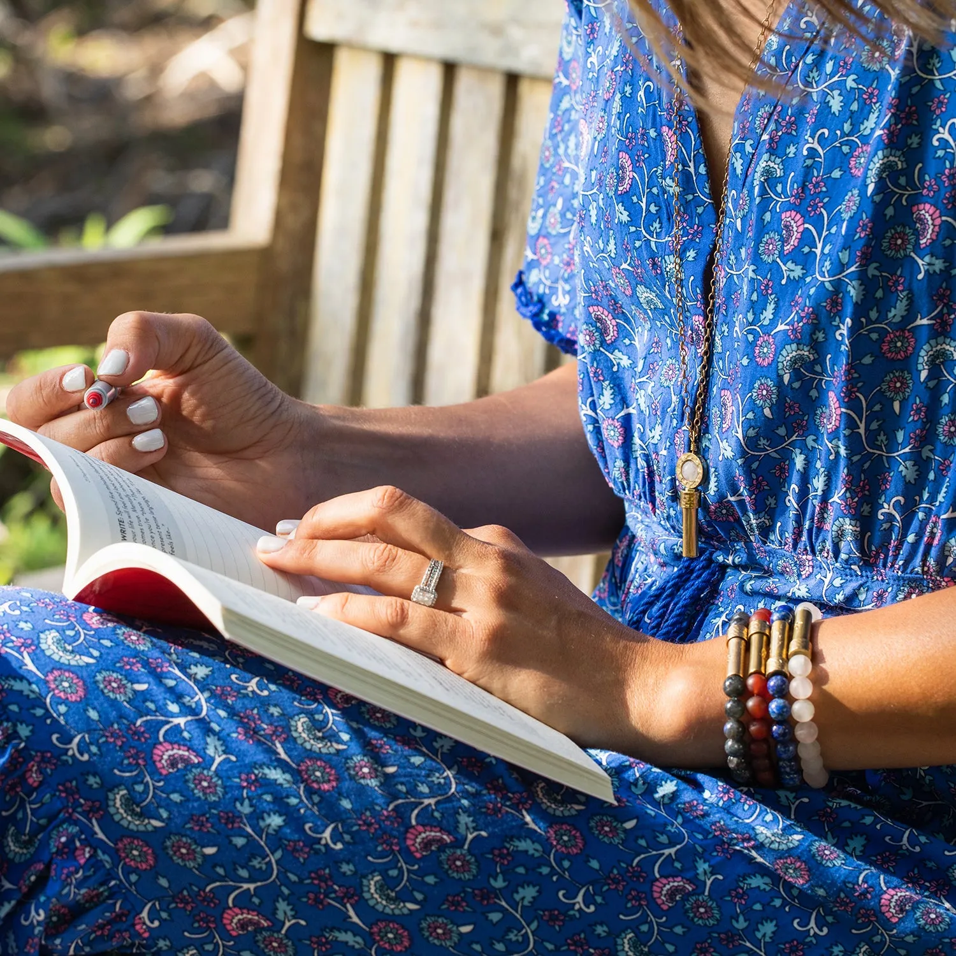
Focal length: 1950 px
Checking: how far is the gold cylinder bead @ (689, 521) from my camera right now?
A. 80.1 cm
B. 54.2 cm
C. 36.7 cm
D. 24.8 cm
A
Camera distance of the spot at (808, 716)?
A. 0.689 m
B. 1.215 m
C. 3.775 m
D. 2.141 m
A
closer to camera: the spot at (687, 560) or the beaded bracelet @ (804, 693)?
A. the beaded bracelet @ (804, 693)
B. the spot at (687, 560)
A
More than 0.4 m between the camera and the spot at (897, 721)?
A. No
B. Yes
B
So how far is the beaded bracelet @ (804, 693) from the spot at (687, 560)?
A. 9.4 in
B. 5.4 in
B
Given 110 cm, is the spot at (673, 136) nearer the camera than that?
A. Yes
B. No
A
